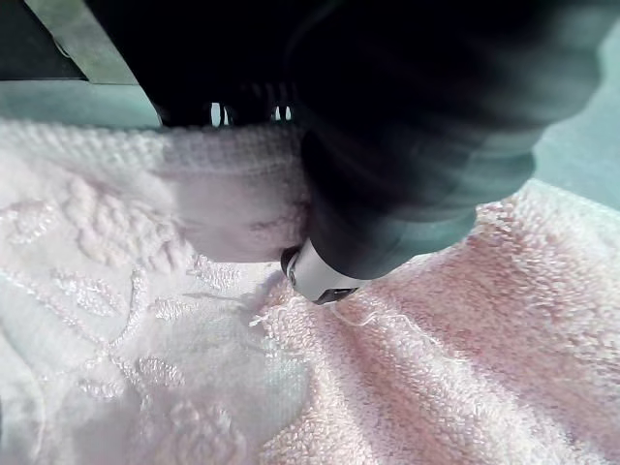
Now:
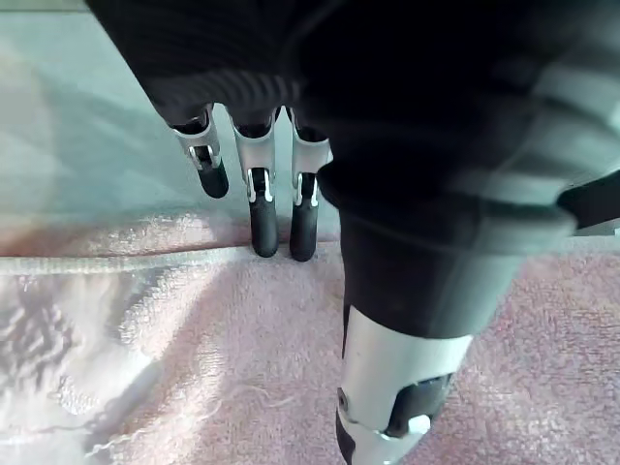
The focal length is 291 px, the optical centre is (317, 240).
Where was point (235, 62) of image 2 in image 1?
on the gripper
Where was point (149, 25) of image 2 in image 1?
on the gripper
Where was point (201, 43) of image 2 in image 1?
on the gripper
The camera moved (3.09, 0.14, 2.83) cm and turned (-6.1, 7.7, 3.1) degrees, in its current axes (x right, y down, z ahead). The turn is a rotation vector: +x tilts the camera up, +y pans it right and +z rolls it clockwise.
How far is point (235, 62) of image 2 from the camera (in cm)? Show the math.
Same point in image 1: it moves with the camera, so can't triangulate
Estimated depth ≈ 6.3 cm
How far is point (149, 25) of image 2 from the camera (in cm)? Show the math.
Same point in image 1: it moves with the camera, so can't triangulate
Estimated depth ≈ 5.8 cm
